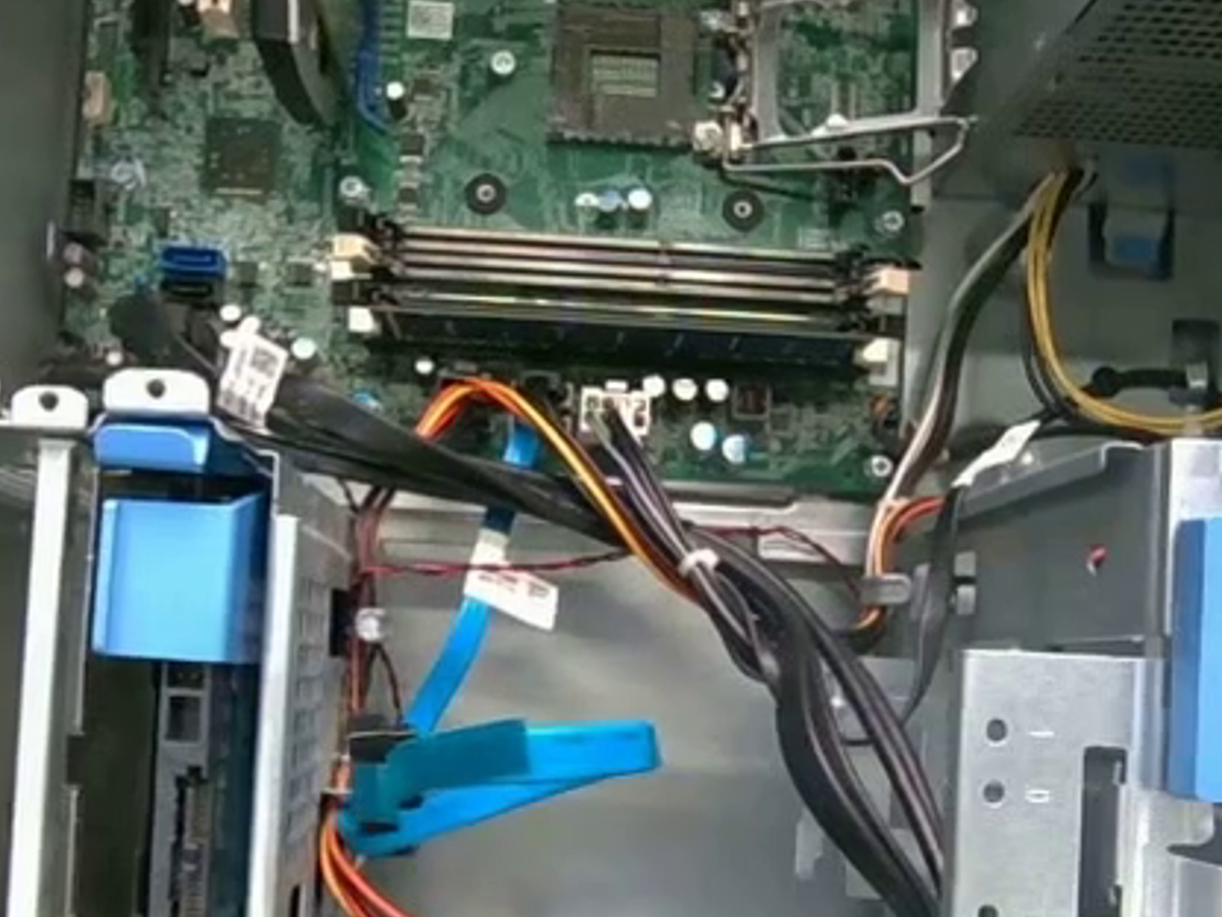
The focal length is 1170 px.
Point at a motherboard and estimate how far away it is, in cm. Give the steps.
Pixel: (591, 157)
Edges: (85, 121), (914, 208)
Apparent span = √((914 - 85)² + (208 - 121)²) = 834 px
Actual span ≈ 24.3 cm
Depth = focal length · actual span / apparent span = 1170 · 24.3 / 834 = 34.1 cm
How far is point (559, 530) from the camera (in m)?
0.31
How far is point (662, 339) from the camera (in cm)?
31.5
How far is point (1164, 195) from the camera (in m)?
0.34
